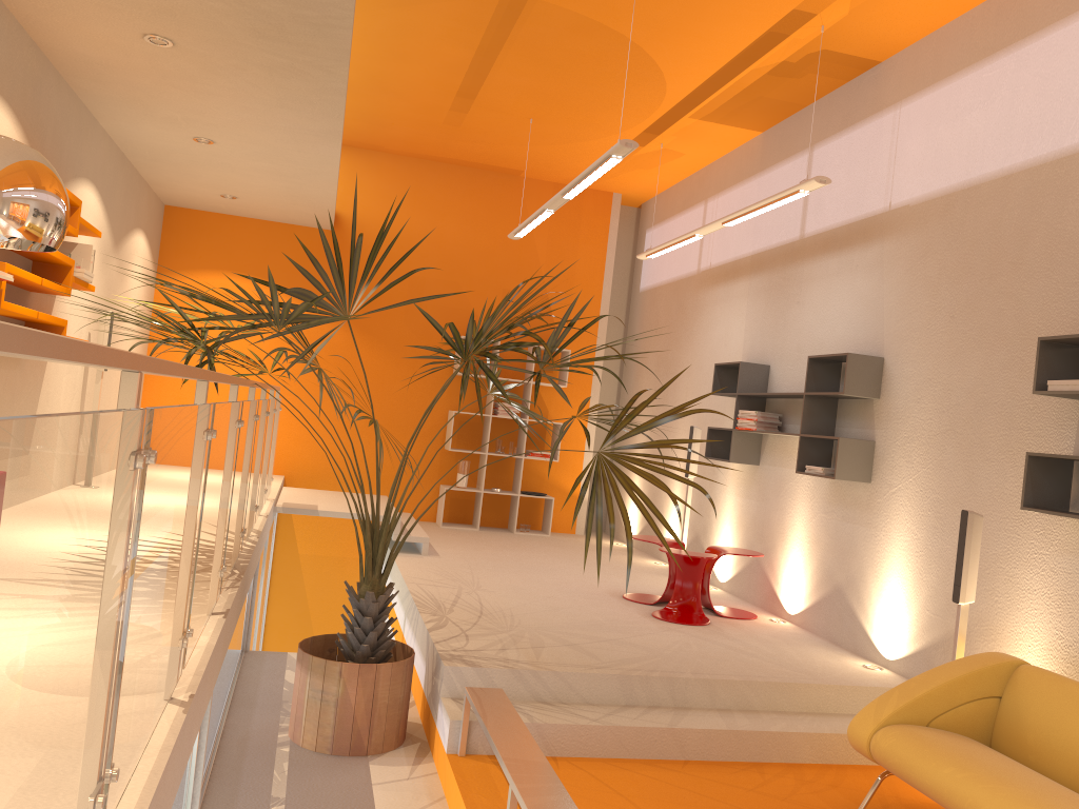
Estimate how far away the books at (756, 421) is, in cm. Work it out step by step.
Endpoints: (737, 419), (781, 422)
Real span ≈ 32.7 cm
Apparent span = sqrt((781 - 737)^2 + (422 - 419)^2) = 44 px
Focal length ≈ 930 px
Depth = focal length * real span / apparent span = 930 * 32.7 / 44 = 691.2 cm
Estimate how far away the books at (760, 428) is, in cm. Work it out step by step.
Endpoints: (736, 427), (778, 429)
Real span ≈ 32.3 cm
Apparent span = sqrt((778 - 736)^2 + (429 - 427)^2) = 42 px
Depth = focal length * real span / apparent span = 930 * 32.3 / 42 = 715.2 cm
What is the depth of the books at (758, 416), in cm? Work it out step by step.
Endpoints: (739, 414), (779, 417)
Real span ≈ 30.7 cm
Apparent span = sqrt((779 - 739)^2 + (417 - 414)^2) = 40 px
Depth = focal length * real span / apparent span = 930 * 30.7 / 40 = 713.8 cm
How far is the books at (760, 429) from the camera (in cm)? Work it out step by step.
Endpoints: (737, 429), (778, 429)
Real span ≈ 30.9 cm
Apparent span = 778 - 737 = 41 px
Depth = focal length * real span / apparent span = 930 * 30.9 / 41 = 700.9 cm
